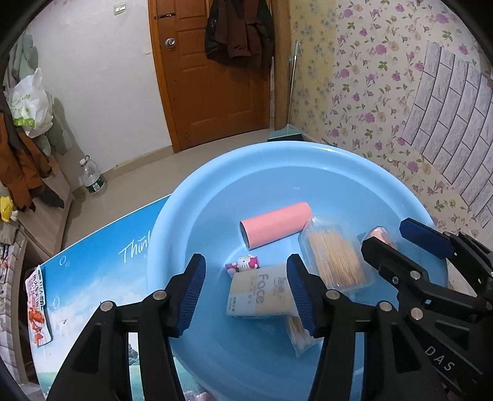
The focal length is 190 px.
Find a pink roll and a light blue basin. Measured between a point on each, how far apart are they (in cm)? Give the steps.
Pink roll: at (264, 229), depth ~ 20.4 cm
Light blue basin: at (238, 174), depth ~ 20.0 cm
Offset across the image ~ 6.4 cm
Depth offset = 20.4 - 20.0 = 0.4 cm
Total distance = sqrt(offset across the image**2 + depth offset**2) = sqrt(6.4**2 + 0.4**2) = 6.4 cm
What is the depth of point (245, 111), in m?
1.47
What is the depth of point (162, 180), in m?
1.22
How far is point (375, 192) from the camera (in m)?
0.18
